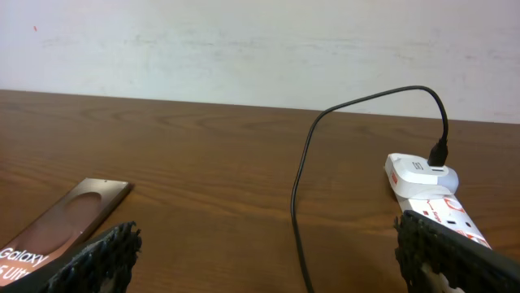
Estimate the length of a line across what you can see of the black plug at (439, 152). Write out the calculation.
Actual span ≈ 3.3 cm
Opposite edges: (435, 166), (443, 139)
Span in pixels = √((443 − 435)² + (166 − 139)²) = 28 px
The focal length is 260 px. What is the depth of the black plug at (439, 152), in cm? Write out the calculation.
Distance = focal length × actual span / span in pixels = 260 × 3.3 / 28 = 30.6 cm
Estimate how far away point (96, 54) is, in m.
0.641
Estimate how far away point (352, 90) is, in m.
0.577
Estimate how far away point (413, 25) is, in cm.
49.6
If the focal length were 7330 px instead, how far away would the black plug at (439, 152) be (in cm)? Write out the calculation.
Distance = focal length × actual span / span in pixels = 7330 × 3.3 / 28 = 863.9 cm
